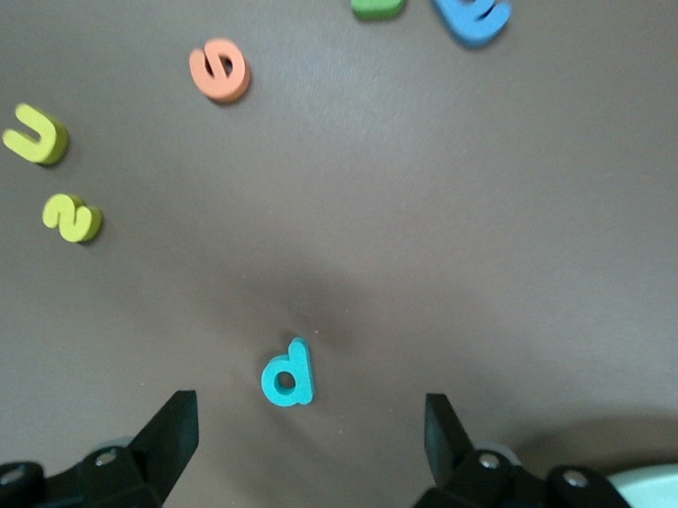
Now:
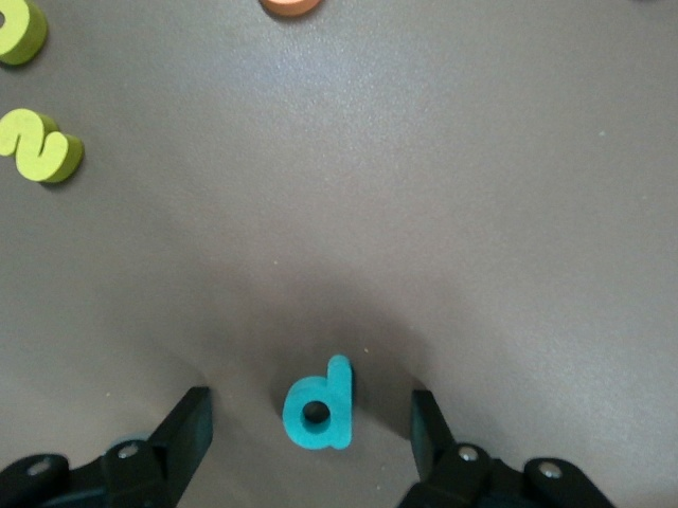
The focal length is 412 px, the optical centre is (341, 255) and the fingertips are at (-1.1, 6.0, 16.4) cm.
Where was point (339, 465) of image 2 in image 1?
[306, 415]
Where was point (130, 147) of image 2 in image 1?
[133, 208]
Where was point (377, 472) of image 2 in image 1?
[337, 418]
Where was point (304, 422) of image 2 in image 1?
[277, 387]
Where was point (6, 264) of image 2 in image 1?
[62, 301]
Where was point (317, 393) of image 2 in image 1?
[284, 366]
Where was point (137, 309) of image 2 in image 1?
[152, 321]
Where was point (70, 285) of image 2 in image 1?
[105, 310]
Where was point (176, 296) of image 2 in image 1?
[178, 309]
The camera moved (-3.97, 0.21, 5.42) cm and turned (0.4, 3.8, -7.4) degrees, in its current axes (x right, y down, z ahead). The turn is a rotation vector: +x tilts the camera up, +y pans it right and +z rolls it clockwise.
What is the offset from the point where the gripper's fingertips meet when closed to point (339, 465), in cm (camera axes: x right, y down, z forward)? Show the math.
In image 1: (306, 415)
Lens distortion: small
Without the rotation = (306, 415) rotated by (-0.4, -3.8, 7.4) degrees = (257, 412)
Parallax in x = 257 - 339 = -82 px
Pixels from centre = 257 - 341 = -84 px
Depth = (focal length * move right - pixels from centre * move ahead) / parallax = (412 * (-3.97) - (-84) * 5.42) / (-82) = (-1635.64 - (-455.28)) / (-82) = -1180.36 / (-82) = 14.4 cm
Right of the camera = (x - centre x) * depth / focal length = (339 - 341) * 14.4 / 412 = -0.1 cm
Down from the camera = (y - centre y) * depth / focal length = (465 - 255) * 14.4 / 412 = 7.3 cm
Offset = (right, down, depth) - fingertips = (-0.1, 7.3, 14.4) - (-1.1, 6.0, 16.4) = (1.0, 1.3, -2.0) cm
Between the fingers? maybe
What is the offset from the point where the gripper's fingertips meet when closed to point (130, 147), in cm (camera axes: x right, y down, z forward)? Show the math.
In image 1: (133, 208)
Lens distortion: small
Without the rotation = (133, 208) rotated by (-0.4, -3.8, 7.4) degrees = (106, 180)
Parallax in y = 180 - 147 = 33 px
Pixels from centre = 180 - 255 = -75 px
Depth = (focal length * move down - pixels from centre * move ahead) / parallax = (412 * 0.21 - (-75) * 5.42) / 33 = (86.52 - (-406.5)) / 33 = 493.02 / 33 = 14.9 cm
Right of the camera = (x - centre x) * depth / focal length = (130 - 341) * 14.9 / 412 = -7.6 cm
Down from the camera = (y - centre y) * depth / focal length = (147 - 255) * 14.9 / 412 = -3.9 cm
Offset = (right, down, depth) - fingertips = (-7.6, -3.9, 14.9) - (-1.1, 6.0, 16.4) = (-6.5, -9.9, -1.5) cm
Between the fingers? no
